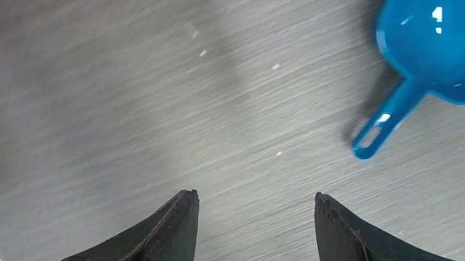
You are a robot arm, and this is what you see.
[request] Along the gripper's pointing direction, how far is the fingertip plane from the blue dustpan at x=456, y=22 (mm)? Digits only.
[reply] 157
[request] Do I correct left or right to get aligned with the blue dustpan at x=456, y=22?
[reply] right
